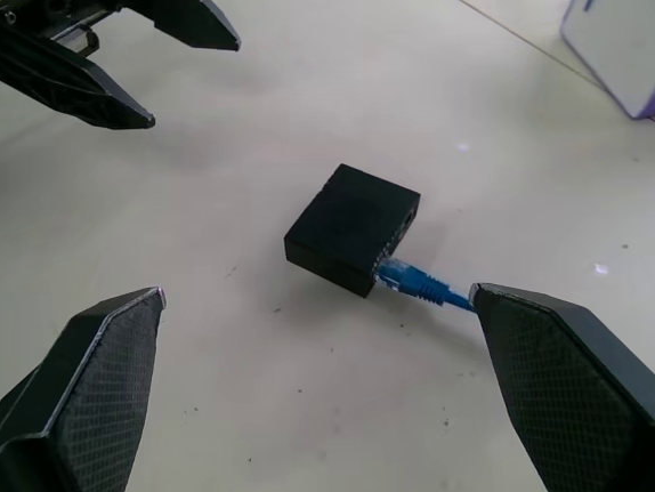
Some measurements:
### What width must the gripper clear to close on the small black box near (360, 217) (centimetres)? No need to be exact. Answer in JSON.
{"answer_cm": 4}

